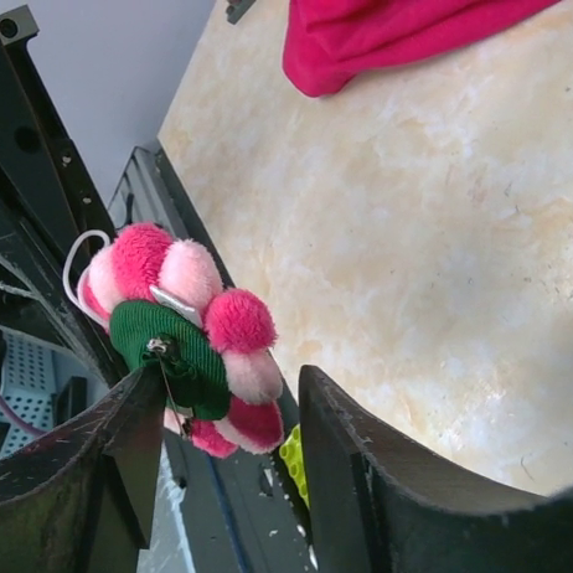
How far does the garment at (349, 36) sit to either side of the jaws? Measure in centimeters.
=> 7.4 right
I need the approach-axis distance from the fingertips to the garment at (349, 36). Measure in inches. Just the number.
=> 10.7
